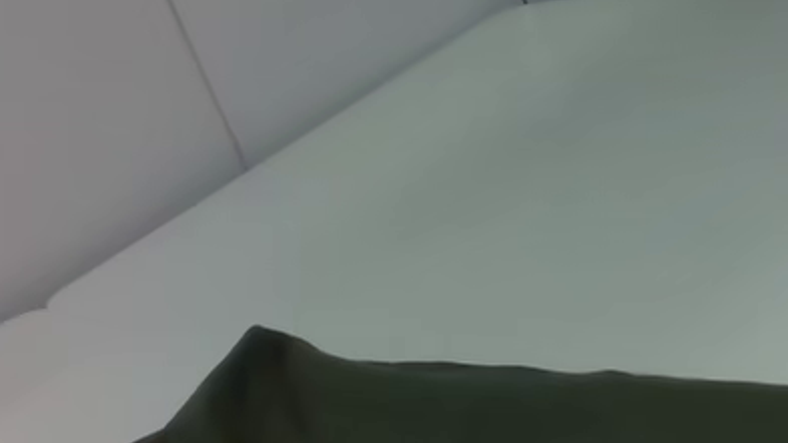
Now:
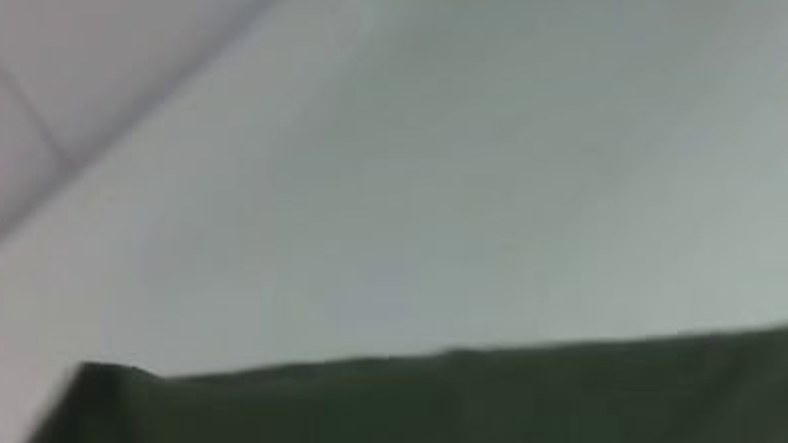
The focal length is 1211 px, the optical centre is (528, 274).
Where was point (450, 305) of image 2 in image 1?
[614, 328]
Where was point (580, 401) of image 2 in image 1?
[743, 429]
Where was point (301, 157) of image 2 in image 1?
[471, 180]
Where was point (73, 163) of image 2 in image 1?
[246, 158]
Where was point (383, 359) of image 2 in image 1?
[545, 367]
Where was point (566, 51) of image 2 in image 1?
[745, 117]
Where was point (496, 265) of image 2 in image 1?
[663, 298]
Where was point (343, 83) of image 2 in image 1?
[517, 120]
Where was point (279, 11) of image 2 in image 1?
[457, 49]
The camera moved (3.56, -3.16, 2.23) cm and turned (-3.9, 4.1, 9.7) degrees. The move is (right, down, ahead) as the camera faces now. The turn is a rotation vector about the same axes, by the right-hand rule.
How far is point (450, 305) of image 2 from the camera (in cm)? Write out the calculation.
Match in image 1: (614, 328)
Lens distortion: small
With the camera's turn undone = (614, 328) rotated by (3.9, -4.1, -9.7) degrees = (528, 238)
Disparity in x = 528 - 450 = 78 px
Pixels from centre = 528 - 528 = 0 px
Depth = (focal length * move right - pixels from centre * move ahead) / disparity = (1211 * 3.56 - 0 * 2.23) / 78 = (4311.16 - 0) / 78 = 4311.16 / 78 = 55.3 cm
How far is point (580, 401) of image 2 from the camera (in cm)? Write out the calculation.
Match in image 1: (743, 429)
Lens distortion: small
With the camera's turn undone = (743, 429) rotated by (3.9, -4.1, -9.7) degrees = (670, 314)
Disparity in x = 670 - 580 = 90 px
Pixels from centre = 670 - 528 = 142 px
Depth = (focal length * move right - pixels from centre * move ahead) / disparity = (1211 * 3.56 - 142 * 2.23) / 90 = (4311.16 - 316.66) / 90 = 3994.5 / 90 = 44.4 cm
